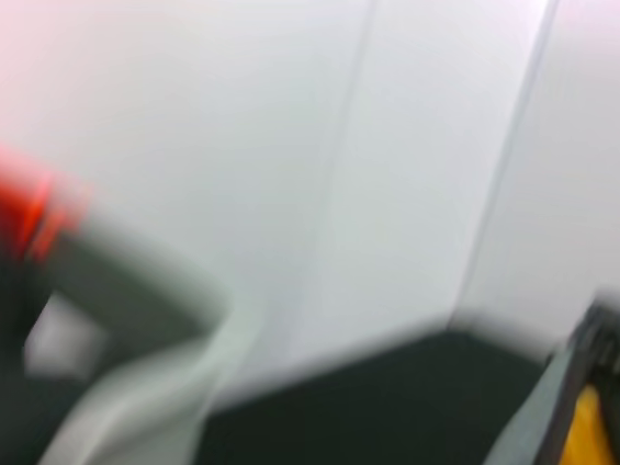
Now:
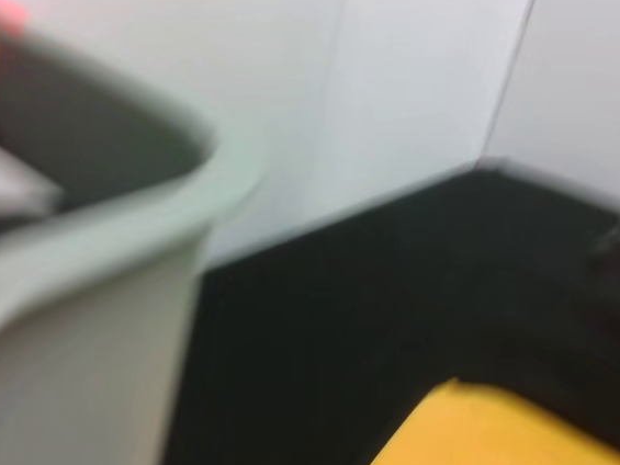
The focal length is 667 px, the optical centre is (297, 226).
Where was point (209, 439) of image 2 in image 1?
out of view
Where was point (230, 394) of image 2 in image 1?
out of view
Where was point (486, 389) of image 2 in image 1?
out of view
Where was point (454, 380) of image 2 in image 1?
out of view
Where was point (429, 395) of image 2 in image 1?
out of view
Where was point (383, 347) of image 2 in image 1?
out of view
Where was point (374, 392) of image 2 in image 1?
out of view
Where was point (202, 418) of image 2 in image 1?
out of view
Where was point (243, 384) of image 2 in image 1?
out of view
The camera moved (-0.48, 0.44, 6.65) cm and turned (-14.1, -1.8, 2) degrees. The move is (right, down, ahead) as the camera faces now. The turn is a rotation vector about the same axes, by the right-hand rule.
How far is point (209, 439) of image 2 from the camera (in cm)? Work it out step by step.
Match in image 1: out of view, so can't triangulate
Depth by eye ≈ 33.2 cm
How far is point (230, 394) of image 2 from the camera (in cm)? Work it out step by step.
Match in image 1: out of view, so can't triangulate
Depth by eye ≈ 36.4 cm
